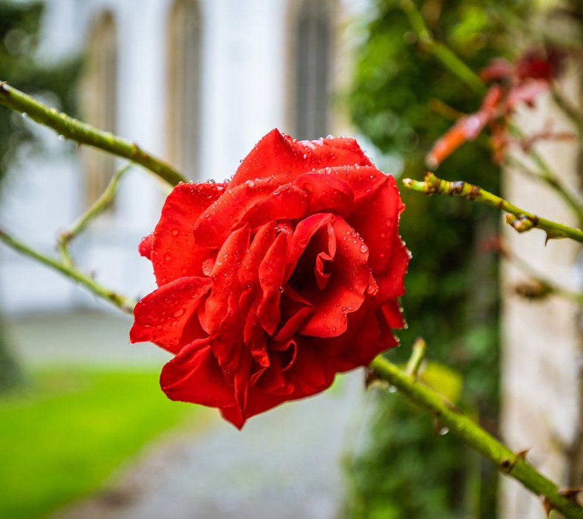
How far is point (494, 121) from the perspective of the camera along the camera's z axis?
0.67 m

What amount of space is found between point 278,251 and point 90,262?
10.1 metres

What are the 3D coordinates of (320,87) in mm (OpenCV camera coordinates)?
(372, -2166, 8383)

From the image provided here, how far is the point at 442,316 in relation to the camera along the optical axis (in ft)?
5.80

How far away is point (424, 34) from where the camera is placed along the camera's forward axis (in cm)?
74

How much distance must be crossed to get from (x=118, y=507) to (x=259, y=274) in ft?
9.64

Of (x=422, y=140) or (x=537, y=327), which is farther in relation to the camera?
(x=422, y=140)

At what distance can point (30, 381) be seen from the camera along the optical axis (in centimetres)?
481

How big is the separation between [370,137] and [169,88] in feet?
26.1

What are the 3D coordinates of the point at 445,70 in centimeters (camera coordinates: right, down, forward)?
(36, -44, 154)

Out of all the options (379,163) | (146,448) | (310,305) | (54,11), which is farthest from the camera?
(54,11)

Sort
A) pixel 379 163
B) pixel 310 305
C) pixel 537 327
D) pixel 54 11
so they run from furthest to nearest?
pixel 54 11, pixel 379 163, pixel 537 327, pixel 310 305

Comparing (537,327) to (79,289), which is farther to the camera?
(79,289)

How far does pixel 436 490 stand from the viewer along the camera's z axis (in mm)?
1712

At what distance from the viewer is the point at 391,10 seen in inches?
58.0

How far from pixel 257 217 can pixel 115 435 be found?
152 inches

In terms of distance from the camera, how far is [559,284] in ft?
2.86

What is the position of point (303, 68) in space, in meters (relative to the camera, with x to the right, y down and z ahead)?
(0.16, -2.42, 8.45)

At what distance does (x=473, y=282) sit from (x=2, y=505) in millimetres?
2194

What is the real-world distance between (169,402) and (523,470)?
4.61 metres

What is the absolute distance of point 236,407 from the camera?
28 cm

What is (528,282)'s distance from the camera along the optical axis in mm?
991

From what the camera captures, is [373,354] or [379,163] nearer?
[373,354]
